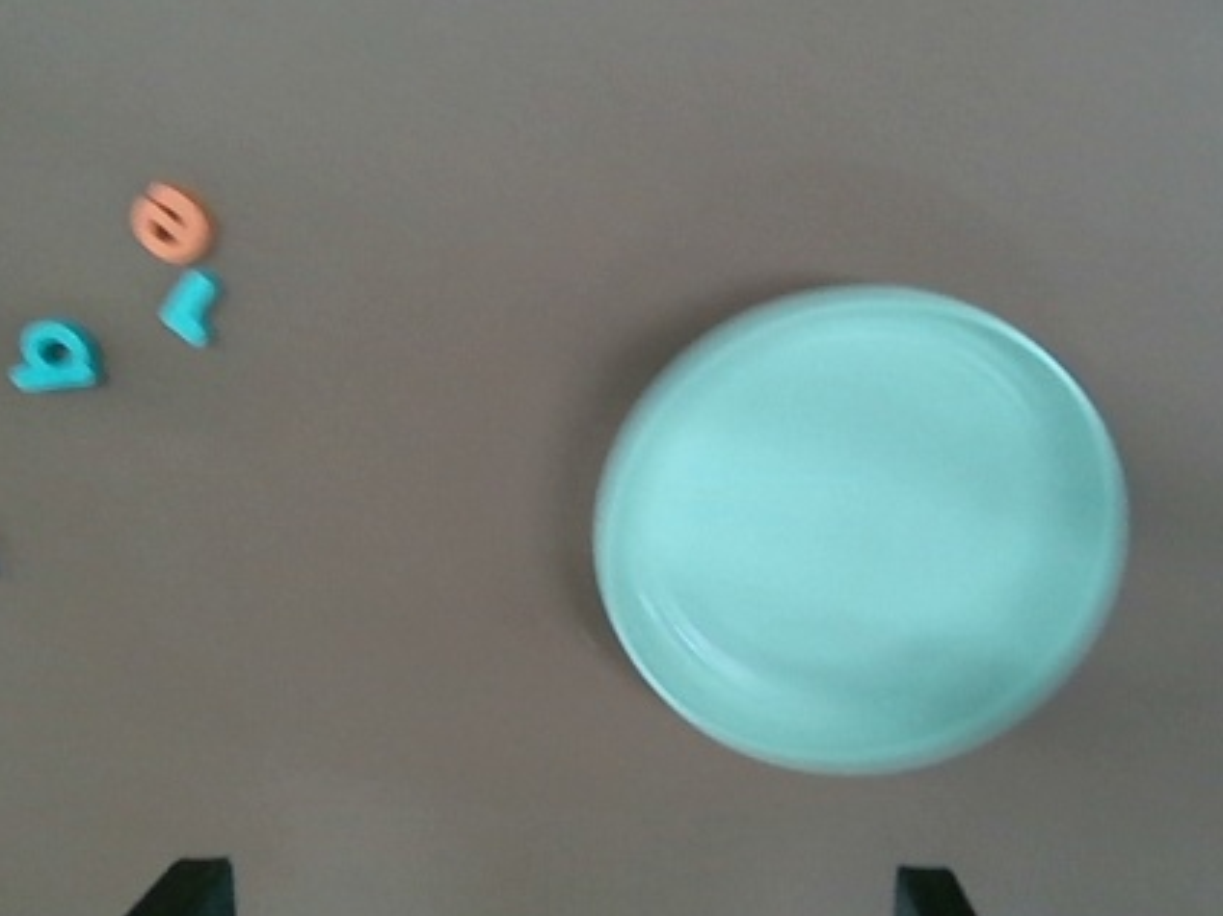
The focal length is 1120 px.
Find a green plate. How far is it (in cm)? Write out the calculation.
Position in the image: (863, 530)
Opposite edges: (679, 710), (1039, 351)
Size in the image = √((1039 - 679)² + (710 - 351)²) = 508 px
Actual size ≈ 19.7 cm
Depth = focal length · actual size / size in the image = 1120 · 19.7 / 508 = 43.4 cm
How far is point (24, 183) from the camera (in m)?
0.408
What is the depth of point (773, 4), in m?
0.380
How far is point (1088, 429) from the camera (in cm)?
40.8
